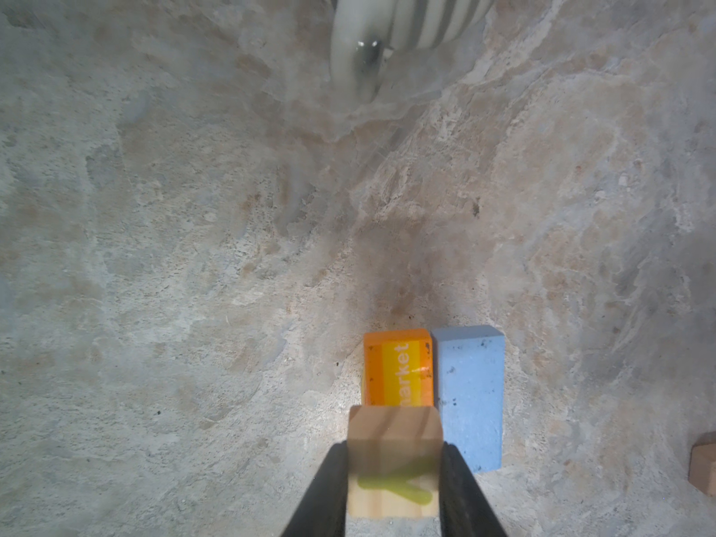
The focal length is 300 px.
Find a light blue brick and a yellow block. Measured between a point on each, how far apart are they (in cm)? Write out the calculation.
Light blue brick: at (466, 347), depth ≈ 12.5 cm
Yellow block: at (398, 353), depth ≈ 12.3 cm
Offset in the image plane ≈ 2.9 cm
Depth offset = 12.5 - 12.3 = 0.2 cm
Straight-line distance = √(offset in the image plane² + depth offset²) = √(2.9² + 0.2²) = 2.9 cm
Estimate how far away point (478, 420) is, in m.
0.132
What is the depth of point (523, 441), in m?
0.208
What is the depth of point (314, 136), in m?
0.161
